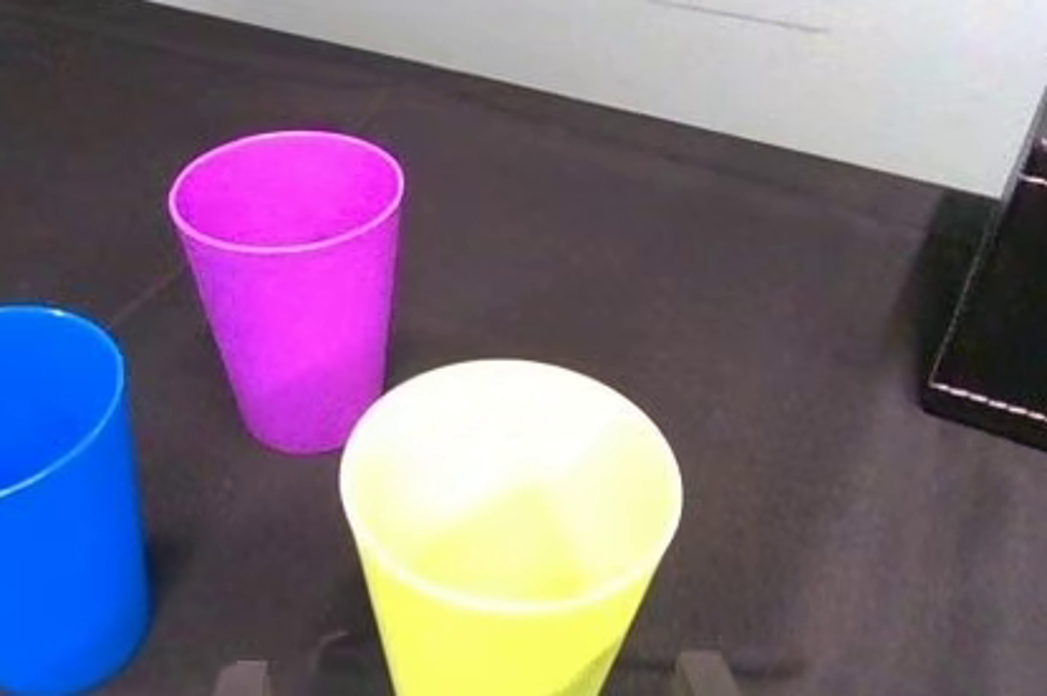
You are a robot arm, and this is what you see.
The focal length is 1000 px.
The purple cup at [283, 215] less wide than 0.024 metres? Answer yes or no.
no
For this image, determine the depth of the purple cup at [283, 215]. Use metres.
It's about 0.305 metres away.
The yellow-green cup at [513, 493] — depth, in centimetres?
Roughly 22.6 centimetres.
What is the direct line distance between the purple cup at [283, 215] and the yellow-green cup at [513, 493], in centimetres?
Approximately 12.5 centimetres.
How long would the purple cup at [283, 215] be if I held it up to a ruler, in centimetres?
Estimated 9.5 centimetres.
